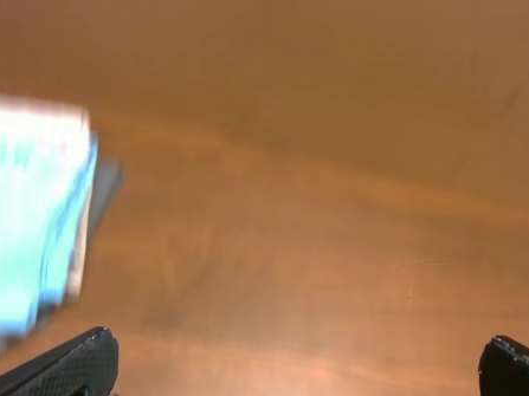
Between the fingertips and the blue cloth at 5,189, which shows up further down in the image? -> The fingertips are further down in the image.
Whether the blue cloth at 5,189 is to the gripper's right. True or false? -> false
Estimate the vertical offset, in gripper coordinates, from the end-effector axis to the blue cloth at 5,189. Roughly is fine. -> The gripper should go 3 in down.
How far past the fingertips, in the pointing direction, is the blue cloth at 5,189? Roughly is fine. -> 11 in more.
